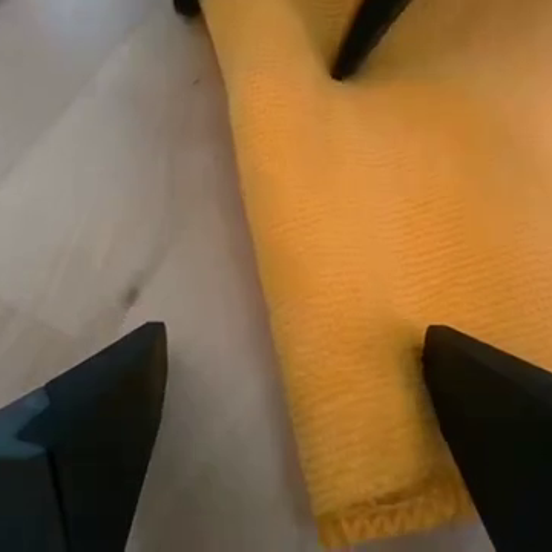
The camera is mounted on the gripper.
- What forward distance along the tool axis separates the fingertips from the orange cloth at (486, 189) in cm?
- 3.2 cm
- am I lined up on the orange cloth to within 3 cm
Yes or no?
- no
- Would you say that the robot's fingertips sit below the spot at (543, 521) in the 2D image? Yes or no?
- no
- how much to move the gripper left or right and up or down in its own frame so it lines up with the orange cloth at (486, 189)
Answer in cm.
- right 5.1 cm, then up 3.2 cm
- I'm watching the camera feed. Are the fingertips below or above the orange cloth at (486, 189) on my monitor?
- below
